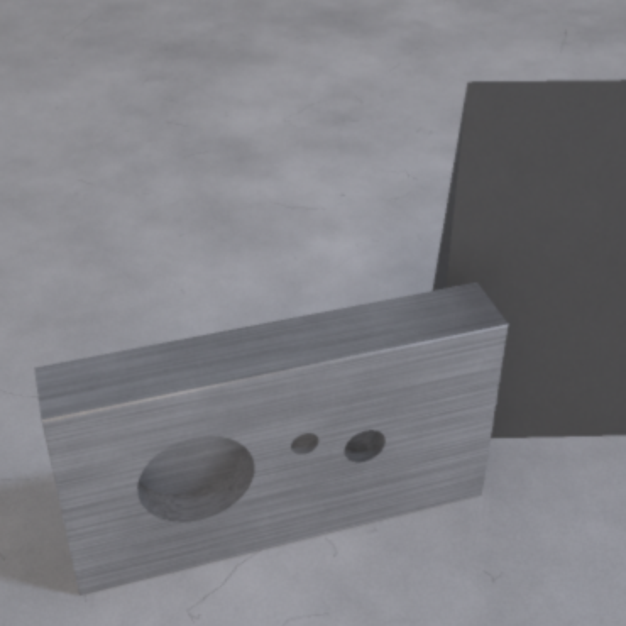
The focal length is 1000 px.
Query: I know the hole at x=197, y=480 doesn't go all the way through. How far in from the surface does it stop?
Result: 1 cm
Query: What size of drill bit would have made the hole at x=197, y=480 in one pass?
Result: 3 cm
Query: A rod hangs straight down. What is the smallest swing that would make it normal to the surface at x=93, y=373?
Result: 0°
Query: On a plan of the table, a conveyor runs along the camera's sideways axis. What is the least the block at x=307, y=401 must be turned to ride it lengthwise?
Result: 18°
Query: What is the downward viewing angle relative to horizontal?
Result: 38°
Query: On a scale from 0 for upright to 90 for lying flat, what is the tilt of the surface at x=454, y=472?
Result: 0°
